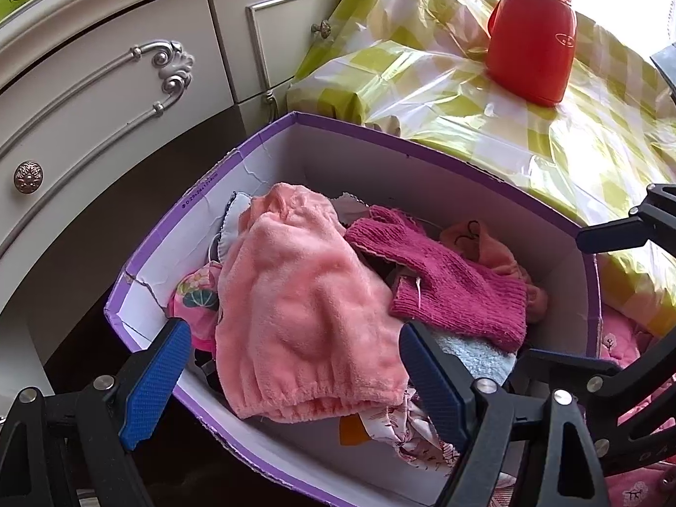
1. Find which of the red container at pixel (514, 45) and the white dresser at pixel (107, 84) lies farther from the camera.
the red container
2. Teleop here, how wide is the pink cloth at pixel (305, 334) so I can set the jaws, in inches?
4.9 inches
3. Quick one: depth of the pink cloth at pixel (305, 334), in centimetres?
18.7 centimetres
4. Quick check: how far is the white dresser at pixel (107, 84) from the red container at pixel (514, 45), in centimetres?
47.8 centimetres
